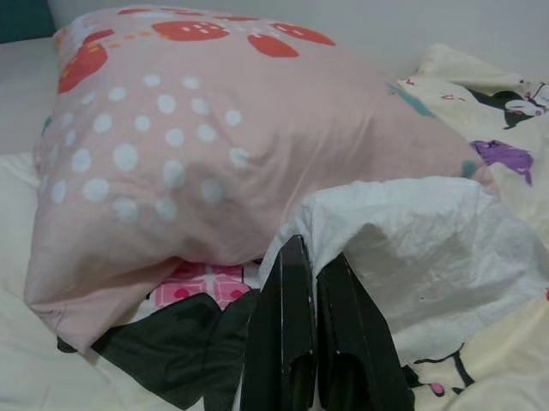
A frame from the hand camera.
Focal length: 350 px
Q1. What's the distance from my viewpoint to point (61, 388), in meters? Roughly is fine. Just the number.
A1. 0.19

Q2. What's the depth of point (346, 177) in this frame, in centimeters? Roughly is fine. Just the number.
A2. 26

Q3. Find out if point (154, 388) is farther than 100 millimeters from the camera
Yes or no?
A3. yes

